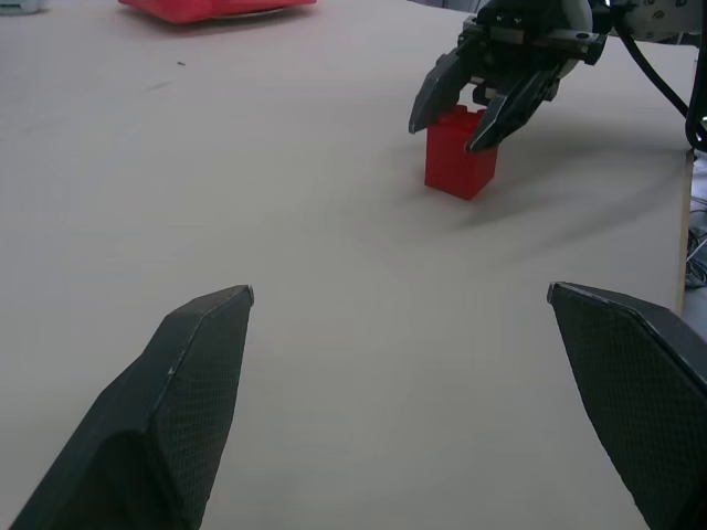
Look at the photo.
[request] Is the point at (106, 421) less than 2.6 cm away from where the picture was taken? (Y/N)
[reply] N.
[request] Work out how far the point at (181, 510) is from the point at (485, 242). Answer in cm.
[reply] ~18.7 cm.
[request] Say the depth of the point at (485, 242). Answer in cm.
[reply] ~21.9 cm.
[request] Depth of the point at (656, 180) from the viewer in cm?
[reply] ~28.2 cm.
